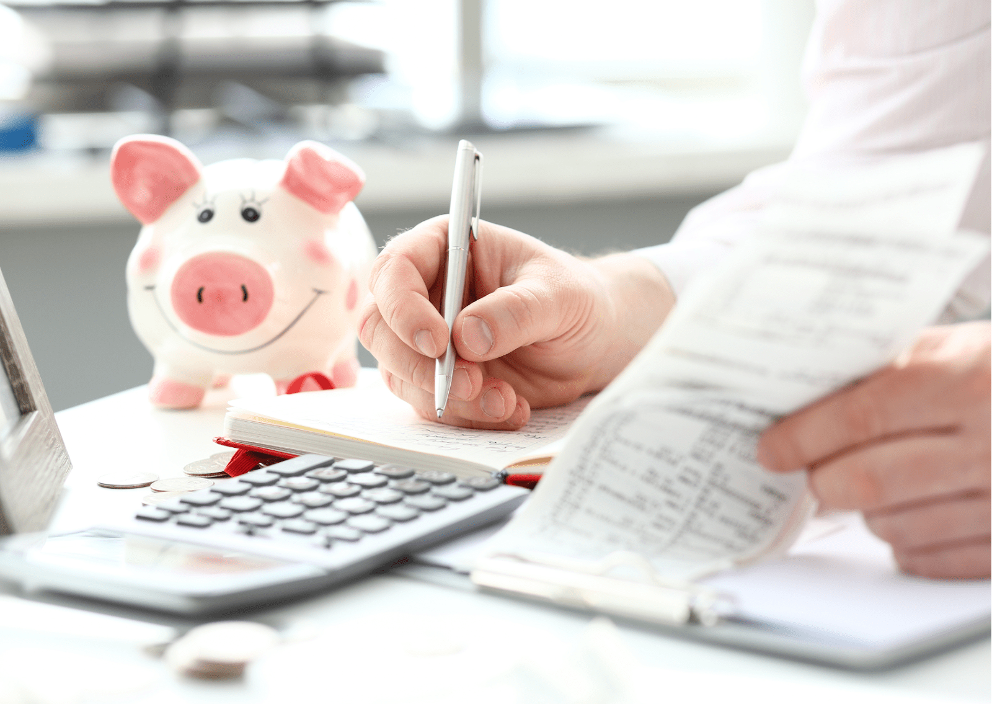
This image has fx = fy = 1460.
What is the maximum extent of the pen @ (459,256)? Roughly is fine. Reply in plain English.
I'd guess 12cm.
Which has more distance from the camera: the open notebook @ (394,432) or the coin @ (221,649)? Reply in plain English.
The open notebook, it's more distant.
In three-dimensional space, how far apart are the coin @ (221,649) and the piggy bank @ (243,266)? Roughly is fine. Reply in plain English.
roughly 30cm
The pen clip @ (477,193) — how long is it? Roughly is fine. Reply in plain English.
It comes to about 4cm.
